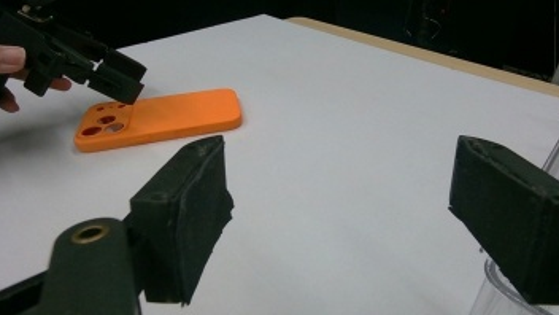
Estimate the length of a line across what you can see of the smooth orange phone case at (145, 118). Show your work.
Actual size ≈ 15.1 cm
Edge pixels: (76, 130), (239, 104)
Apparent size = √((239 - 76)² + (130 - 104)²) = 165 px
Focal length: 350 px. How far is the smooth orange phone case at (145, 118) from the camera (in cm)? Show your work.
Distance = focal length × actual size / apparent size = 350 × 15.1 / 165 = 32.0 cm
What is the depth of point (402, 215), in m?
0.245
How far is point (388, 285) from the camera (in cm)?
19.9
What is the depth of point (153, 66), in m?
0.475
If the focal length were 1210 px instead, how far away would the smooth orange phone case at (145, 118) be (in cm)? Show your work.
Distance = focal length × actual size / apparent size = 1210 × 15.1 / 165 = 110.7 cm
